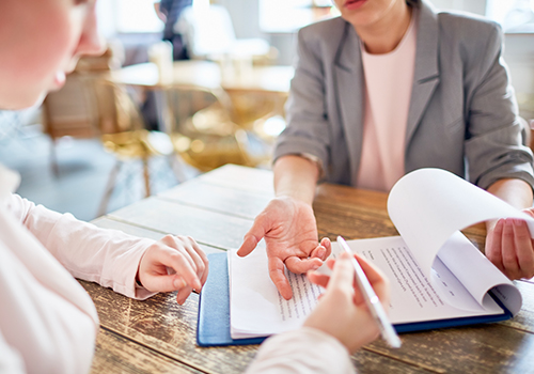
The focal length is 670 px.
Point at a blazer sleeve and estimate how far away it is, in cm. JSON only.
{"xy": [307, 105], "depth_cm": 118.4}
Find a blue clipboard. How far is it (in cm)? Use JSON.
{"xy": [220, 311], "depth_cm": 70.8}
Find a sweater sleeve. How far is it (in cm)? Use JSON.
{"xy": [85, 247], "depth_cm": 77.7}
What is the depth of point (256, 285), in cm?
75.0
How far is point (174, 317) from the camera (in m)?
0.70
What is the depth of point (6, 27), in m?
0.55
